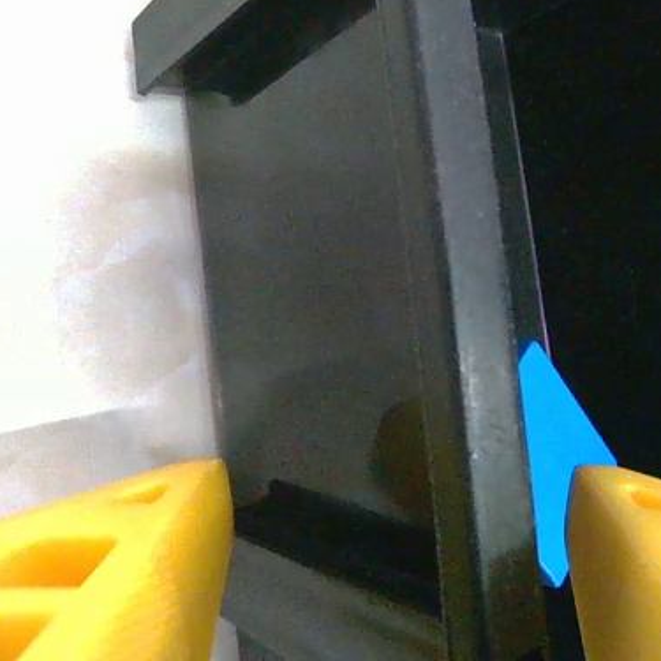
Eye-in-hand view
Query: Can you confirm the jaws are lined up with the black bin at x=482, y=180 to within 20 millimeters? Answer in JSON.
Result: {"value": false}
